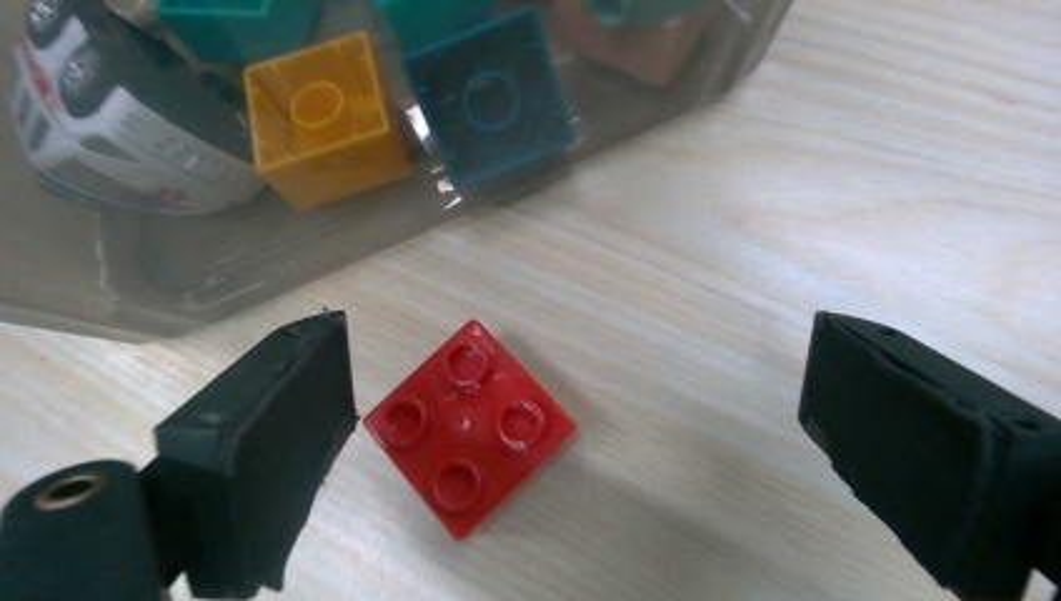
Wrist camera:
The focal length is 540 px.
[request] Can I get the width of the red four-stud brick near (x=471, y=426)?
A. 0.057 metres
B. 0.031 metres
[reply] B
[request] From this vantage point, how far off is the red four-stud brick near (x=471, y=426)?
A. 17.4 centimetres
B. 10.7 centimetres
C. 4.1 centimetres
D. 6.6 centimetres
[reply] B
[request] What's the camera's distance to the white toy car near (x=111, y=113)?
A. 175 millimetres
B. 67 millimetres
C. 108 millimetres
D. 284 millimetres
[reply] C
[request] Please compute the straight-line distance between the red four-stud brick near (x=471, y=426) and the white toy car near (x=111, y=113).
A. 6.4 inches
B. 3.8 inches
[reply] B
